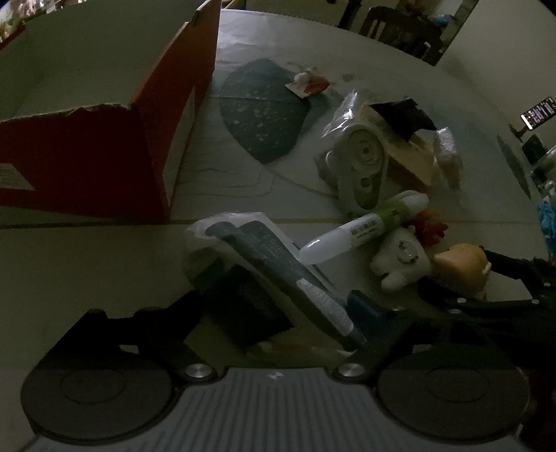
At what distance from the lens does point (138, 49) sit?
0.209 m

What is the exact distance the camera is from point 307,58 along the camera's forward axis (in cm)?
31.8

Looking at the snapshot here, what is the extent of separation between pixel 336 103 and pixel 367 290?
218mm

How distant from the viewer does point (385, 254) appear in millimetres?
188

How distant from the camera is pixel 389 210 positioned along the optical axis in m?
0.191

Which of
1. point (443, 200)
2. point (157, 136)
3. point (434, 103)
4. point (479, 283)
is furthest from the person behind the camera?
point (434, 103)

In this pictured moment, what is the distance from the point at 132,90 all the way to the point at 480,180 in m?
0.483

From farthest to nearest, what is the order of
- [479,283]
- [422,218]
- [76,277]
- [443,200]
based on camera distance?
[443,200] > [422,218] > [479,283] > [76,277]

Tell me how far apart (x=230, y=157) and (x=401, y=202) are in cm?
14.8

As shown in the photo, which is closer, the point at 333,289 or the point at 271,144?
the point at 333,289

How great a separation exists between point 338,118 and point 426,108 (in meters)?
0.231

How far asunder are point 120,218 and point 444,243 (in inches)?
11.71

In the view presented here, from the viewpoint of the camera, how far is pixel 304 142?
23.8cm

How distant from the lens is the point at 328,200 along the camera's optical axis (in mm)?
215

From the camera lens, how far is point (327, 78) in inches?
11.96

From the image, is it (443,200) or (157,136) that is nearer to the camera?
(157,136)

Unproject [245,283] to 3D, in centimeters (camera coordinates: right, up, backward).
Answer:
(-1.6, -2.7, -13.5)

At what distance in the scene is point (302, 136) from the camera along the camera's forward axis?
0.241 m

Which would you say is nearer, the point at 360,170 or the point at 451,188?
the point at 360,170

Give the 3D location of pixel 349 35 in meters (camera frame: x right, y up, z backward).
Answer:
(0.152, 0.411, -0.414)

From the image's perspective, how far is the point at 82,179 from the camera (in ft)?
0.388

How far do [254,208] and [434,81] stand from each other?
543 mm

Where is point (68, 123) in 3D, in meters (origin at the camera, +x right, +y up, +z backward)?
(-0.090, 0.047, -0.078)
